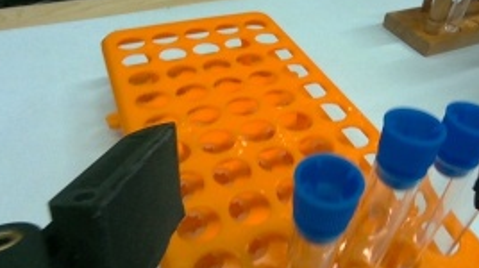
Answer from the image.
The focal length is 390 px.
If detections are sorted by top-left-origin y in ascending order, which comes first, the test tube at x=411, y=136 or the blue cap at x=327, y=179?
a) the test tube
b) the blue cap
a
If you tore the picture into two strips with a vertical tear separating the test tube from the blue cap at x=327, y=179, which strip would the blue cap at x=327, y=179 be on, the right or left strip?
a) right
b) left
b
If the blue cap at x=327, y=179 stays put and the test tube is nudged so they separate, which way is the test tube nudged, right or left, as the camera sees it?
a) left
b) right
b
